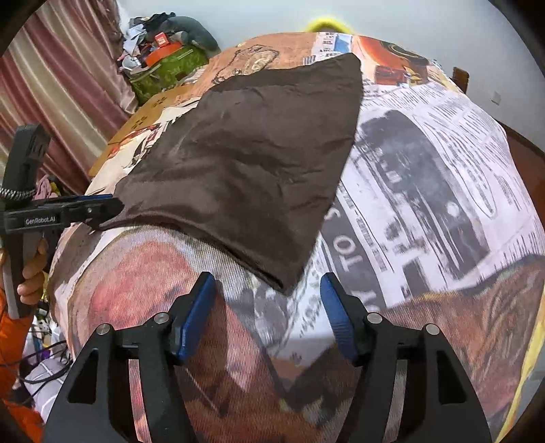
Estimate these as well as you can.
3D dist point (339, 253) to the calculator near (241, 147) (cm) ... Calculator not found.
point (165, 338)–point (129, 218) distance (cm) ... 12.7
